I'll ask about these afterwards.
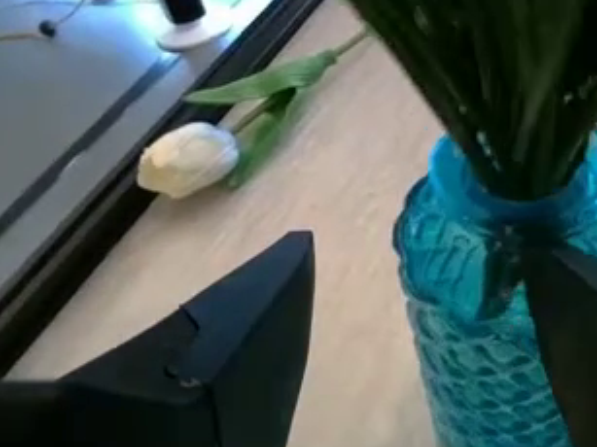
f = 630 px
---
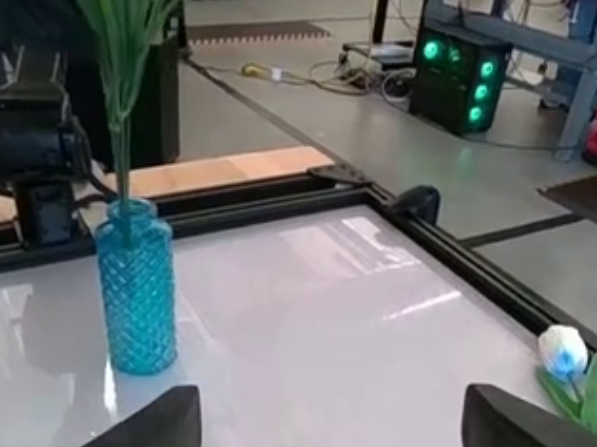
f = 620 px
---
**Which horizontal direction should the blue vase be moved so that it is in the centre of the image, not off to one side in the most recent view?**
right

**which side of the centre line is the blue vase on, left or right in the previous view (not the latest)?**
right

